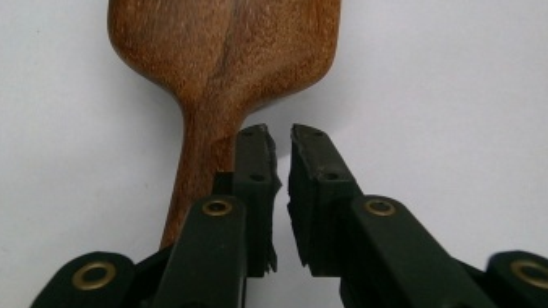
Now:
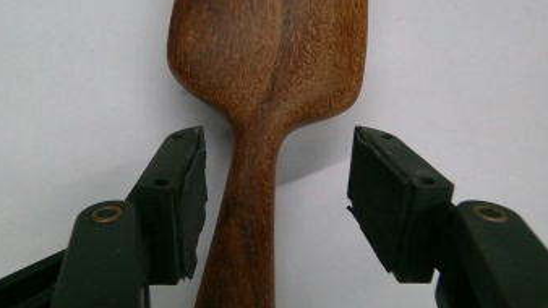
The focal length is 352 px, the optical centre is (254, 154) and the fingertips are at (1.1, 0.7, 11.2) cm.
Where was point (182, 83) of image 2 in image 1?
[124, 60]
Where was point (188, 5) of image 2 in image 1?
out of view
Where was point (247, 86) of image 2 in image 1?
[195, 60]
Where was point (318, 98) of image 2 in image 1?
[281, 68]
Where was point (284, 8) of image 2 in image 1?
out of view
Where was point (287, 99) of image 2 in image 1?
[243, 72]
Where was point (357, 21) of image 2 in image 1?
out of view
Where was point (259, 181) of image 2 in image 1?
[213, 169]
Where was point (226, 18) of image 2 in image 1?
out of view
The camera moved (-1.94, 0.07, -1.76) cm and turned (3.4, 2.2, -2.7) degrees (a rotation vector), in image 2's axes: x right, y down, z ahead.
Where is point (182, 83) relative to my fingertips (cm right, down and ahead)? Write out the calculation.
In image 1: (124, 60)
Lens distortion: small
Corrected for the turn = (124, 60) rotated by (-3.4, -2.2, 2.7) degrees = (115, 75)
Disparity in x = 115 - 182 = -67 px
Pixels from centre = 115 - 254 = -139 px
Depth = (focal length * move right - pixels from centre * move ahead) / disparity = (352 * (-1.94) - (-139) * (-1.76)) / (-67) = (-682.88 - 244.64) / (-67) = -927.52 / (-67) = 13.8 cm
Right of the camera = (x - centre x) * depth / focal length = (182 - 254) * 13.8 / 352 = -2.8 cm
Down from the camera = (y - centre y) * depth / focal length = (83 - 154) * 13.8 / 352 = -2.8 cm
From the fingertips = (right, down, depth) - fingertips = (-2.8, -2.8, 13.8) - (1.1, 0.7, 11.2) = (-3.9, -3.5, 2.6) cm
Would closing now pinch that exact spot? no
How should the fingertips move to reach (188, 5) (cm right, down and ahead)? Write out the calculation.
In image 1: out of view, so can't triangulate
Depth ~ 14.2 cm
Right of the camera = (x - centre x) * depth / focal length = (188 - 254) * 14.2 / 352 = -2.7 cm
Down from the camera = (y - centre y) * depth / focal length = (5 - 154) * 14.2 / 352 = -6.0 cm
From the fingertips = (right, down, depth) - fingertips = (-2.7, -6.0, 14.2) - (1.1, 0.7, 11.2) = (-3.8, -6.7, 3.0) cm
Would closing now pinch that exact spot? no
